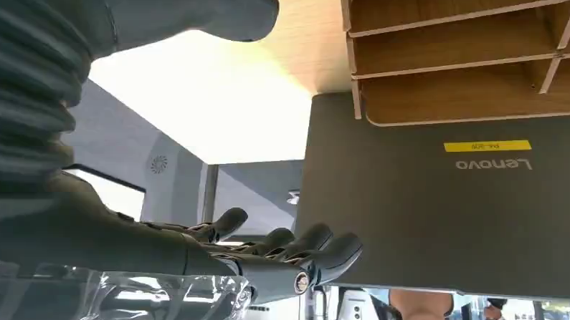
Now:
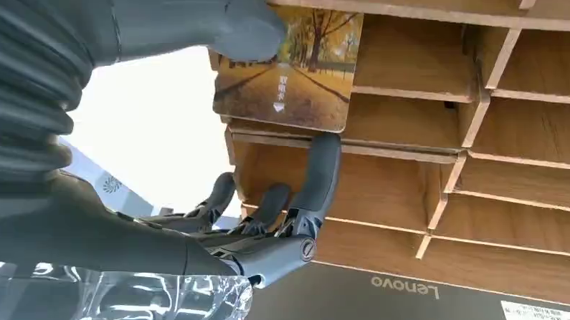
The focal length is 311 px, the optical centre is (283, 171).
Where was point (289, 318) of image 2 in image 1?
[388, 207]
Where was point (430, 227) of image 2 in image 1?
[560, 46]
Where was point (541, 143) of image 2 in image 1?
out of view
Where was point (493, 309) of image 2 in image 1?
out of view
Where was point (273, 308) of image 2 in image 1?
[370, 201]
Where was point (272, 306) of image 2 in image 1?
[368, 200]
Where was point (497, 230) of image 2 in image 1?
out of view
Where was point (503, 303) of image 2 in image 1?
out of view
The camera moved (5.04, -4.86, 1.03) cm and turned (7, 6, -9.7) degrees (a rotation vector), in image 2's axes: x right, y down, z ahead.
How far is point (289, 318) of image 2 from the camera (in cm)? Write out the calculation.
Match in image 1: (388, 207)
Lens distortion: small
Without the rotation = (388, 207) rotated by (-7, -6, 9.7) degrees = (344, 259)
Disparity in y = 259 − 318 = -59 px
Pixels from centre = 259 − 171 = 88 px
Depth = (focal length × move down − pixels from centre × move ahead) ÷ disparity = (311 × (-4.86) − 88 × 1.03) ÷ (-59) = (-1511.46 − 90.64) ÷ (-59) = -1602.1 ÷ (-59) = 27.2 cm
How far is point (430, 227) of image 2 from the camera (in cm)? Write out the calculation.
Match in image 1: (560, 46)
Lens distortion: small
Without the rotation = (560, 46) rotated by (-7, -6, 9.7) degrees = (511, 136)
Disparity in y = 136 − 227 = -91 px
Pixels from centre = 136 − 171 = -35 px
Depth = (focal length × move down − pixels from centre × move ahead) ÷ disparity = (311 × (-4.86) − (-35) × 1.03) ÷ (-91) = (-1511.46 − (-36.05)) ÷ (-91) = -1475.41 ÷ (-91) = 16.2 cm
